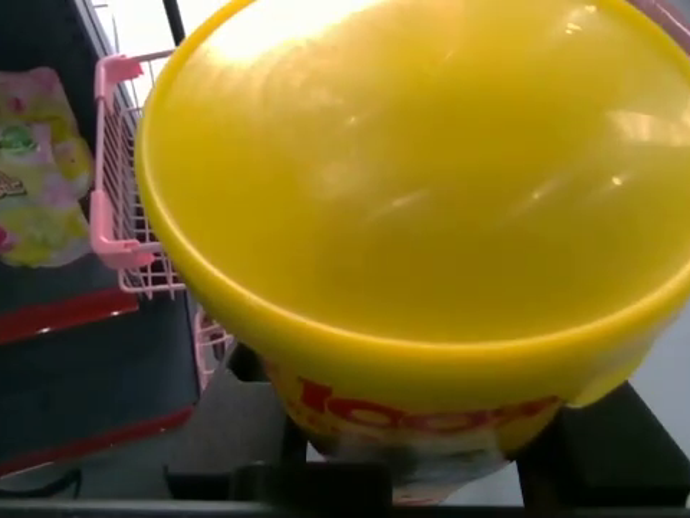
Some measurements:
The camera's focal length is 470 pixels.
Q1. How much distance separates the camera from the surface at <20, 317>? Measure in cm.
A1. 63.9 centimeters

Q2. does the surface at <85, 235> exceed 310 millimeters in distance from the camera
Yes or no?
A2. Yes

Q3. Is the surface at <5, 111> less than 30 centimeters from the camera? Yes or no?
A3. No

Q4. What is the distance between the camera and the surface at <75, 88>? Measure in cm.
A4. 62.6 centimeters

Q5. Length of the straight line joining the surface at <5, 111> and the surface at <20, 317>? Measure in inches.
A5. 10.4 inches

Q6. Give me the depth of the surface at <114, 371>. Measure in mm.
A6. 985 millimeters

